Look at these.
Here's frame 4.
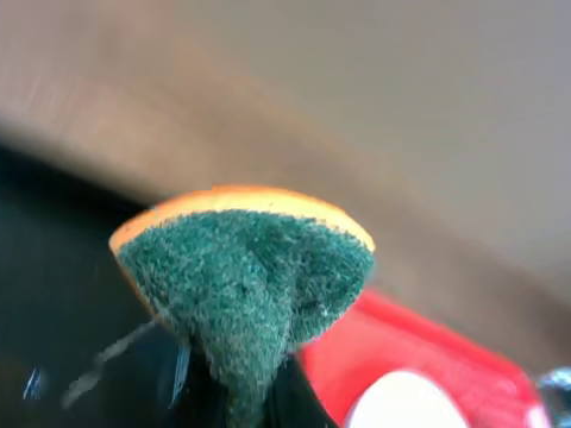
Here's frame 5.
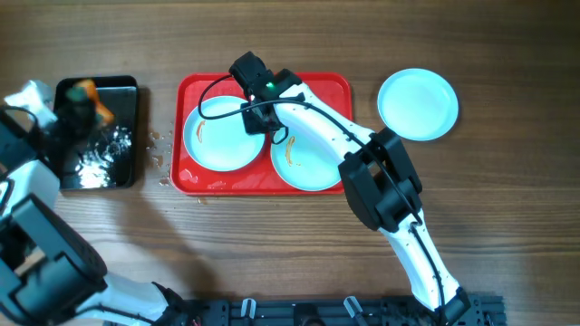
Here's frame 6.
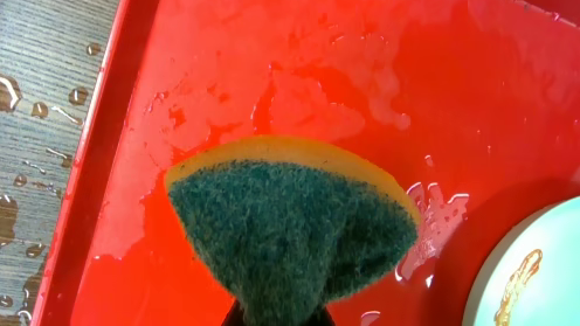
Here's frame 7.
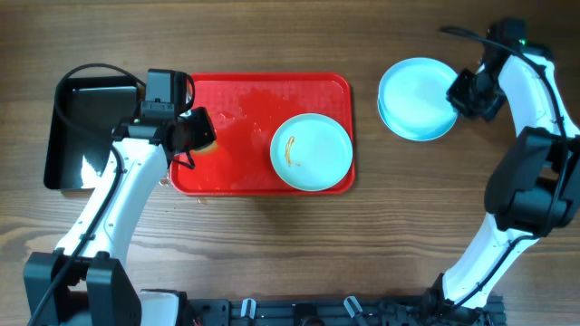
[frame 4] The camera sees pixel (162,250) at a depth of 77 millimeters.
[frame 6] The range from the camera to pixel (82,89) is 184 millimeters.
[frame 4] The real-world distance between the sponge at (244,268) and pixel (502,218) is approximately 645 millimeters.
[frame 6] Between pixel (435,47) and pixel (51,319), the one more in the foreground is pixel (51,319).
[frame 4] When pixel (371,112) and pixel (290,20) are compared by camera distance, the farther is pixel (371,112).
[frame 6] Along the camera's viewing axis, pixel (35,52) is 179 millimeters out.
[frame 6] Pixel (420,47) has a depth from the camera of 222 millimeters.
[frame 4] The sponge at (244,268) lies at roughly 77 millimeters from the camera.
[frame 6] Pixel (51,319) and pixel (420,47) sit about 240 millimeters from each other.
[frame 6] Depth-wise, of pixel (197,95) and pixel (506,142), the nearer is pixel (197,95).
